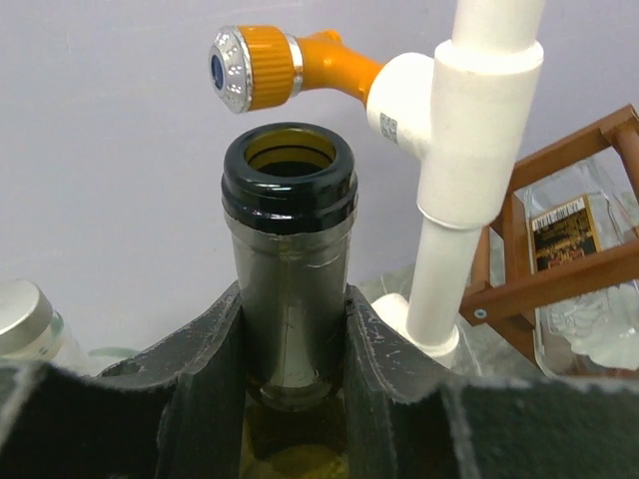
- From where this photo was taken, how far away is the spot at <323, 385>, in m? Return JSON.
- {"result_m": 0.119}
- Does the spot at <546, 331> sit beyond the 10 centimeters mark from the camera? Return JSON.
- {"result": true}
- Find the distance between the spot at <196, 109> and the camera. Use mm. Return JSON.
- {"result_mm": 319}
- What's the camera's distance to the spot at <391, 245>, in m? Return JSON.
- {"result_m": 0.489}
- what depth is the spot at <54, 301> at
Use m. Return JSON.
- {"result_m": 0.374}
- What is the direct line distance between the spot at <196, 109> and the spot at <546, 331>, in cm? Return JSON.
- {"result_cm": 28.2}
